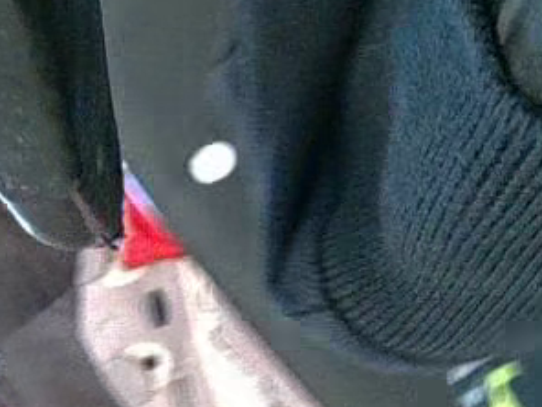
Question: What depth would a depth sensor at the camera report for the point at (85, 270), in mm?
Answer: 731 millimetres

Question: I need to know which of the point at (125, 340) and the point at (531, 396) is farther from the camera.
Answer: the point at (125, 340)

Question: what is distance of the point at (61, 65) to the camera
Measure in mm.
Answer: 67 millimetres

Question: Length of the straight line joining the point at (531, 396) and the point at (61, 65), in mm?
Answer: 237 millimetres

